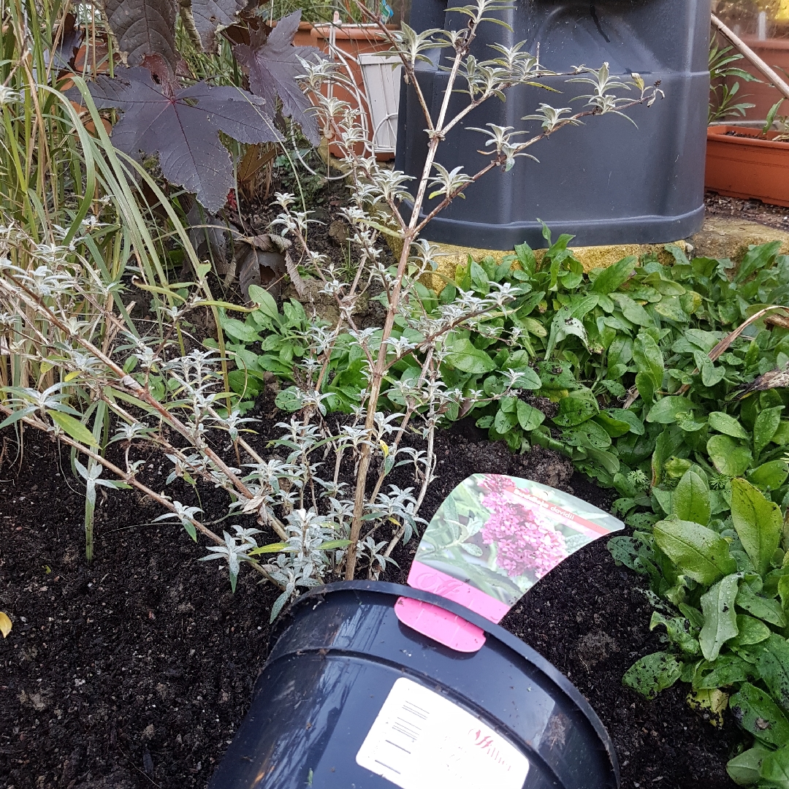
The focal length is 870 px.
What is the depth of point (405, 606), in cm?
47.9
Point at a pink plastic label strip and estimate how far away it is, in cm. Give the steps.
Pixel: (443, 618)
Edge pixels: (400, 597), (497, 622)
Span in the image = sqrt((497 - 400)^2 + (622 - 597)^2) = 100 px
Actual span: about 5.5 cm
Distance = focal length * actual span / span in the image = 870 * 5.5 / 100 = 47.9 cm
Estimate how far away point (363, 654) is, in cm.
47.5
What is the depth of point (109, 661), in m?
0.64
